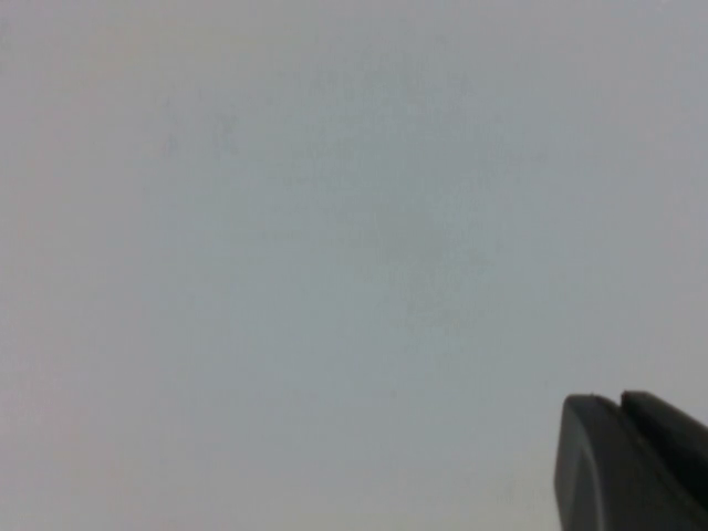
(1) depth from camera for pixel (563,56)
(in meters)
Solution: 0.393
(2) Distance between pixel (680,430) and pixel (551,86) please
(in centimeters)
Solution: 33.4
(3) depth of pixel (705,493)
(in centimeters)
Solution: 8.5
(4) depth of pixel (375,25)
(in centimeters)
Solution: 39.5
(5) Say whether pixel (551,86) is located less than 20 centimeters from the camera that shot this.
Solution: nope
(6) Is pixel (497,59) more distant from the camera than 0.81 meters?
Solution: nope
